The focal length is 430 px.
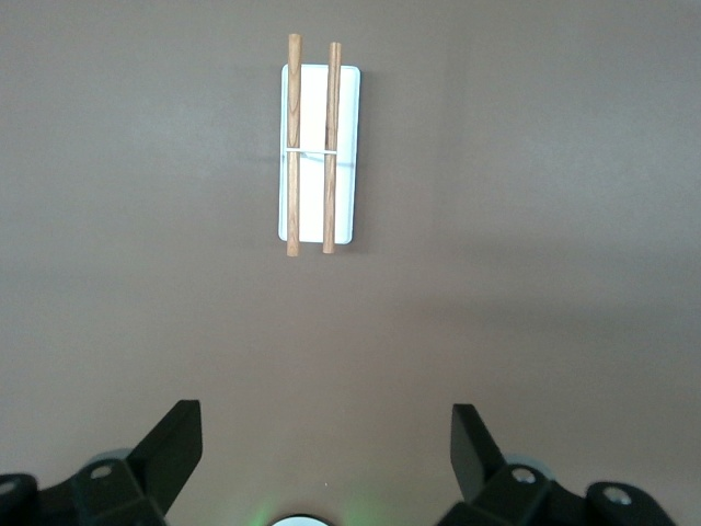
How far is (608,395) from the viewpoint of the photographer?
643 mm

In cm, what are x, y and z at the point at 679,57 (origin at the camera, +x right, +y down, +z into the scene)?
(42.9, -27.7, 55.6)

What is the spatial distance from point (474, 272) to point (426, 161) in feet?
0.569

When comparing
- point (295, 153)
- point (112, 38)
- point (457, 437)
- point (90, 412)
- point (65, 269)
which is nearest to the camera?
point (457, 437)

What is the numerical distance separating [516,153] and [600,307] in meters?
0.258

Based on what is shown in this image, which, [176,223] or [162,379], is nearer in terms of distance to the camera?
[176,223]

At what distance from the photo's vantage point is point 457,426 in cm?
14.4

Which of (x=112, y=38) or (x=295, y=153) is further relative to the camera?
(x=112, y=38)

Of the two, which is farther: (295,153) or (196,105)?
(196,105)

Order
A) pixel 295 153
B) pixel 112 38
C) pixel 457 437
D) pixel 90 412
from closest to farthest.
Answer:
pixel 457 437 → pixel 295 153 → pixel 112 38 → pixel 90 412

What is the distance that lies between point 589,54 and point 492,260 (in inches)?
11.83

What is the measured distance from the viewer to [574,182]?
58.9cm

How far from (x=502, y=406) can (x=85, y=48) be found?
2.596 feet

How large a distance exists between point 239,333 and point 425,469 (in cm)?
36.7

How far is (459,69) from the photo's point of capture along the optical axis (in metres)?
0.568

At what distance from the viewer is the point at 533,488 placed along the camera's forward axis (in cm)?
10.0

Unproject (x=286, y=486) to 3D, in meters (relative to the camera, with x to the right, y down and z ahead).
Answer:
(-0.111, 0.358, 0.693)

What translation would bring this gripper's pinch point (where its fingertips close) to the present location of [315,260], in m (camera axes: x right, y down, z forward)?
(-0.045, -0.073, 0.459)

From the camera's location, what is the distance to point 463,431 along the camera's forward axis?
0.133 meters

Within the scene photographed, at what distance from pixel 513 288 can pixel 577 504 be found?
0.548 meters

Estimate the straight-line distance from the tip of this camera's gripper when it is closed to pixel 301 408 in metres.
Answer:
0.531

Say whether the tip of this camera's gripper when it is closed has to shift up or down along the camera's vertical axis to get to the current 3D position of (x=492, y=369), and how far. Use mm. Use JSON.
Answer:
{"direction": "down", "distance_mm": 93}

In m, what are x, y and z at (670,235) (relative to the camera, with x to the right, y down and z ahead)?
(0.450, -0.046, 0.598)

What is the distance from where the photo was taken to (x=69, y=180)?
24.06 inches

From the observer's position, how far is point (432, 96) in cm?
57.6

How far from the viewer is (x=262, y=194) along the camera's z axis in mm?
608

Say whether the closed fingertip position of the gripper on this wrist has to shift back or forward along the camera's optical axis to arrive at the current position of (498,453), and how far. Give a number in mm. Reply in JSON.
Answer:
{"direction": "back", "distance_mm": 46}
